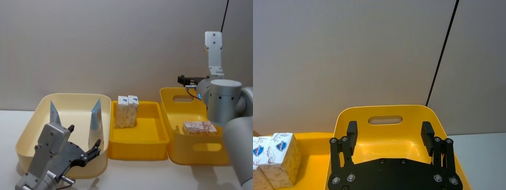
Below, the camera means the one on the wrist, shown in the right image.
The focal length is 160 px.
viewer distance to the handled yellow bin at (411, 119): 0.37 metres
camera depth of the point at (293, 62): 0.26 metres
the point at (280, 140) depth: 0.28 metres
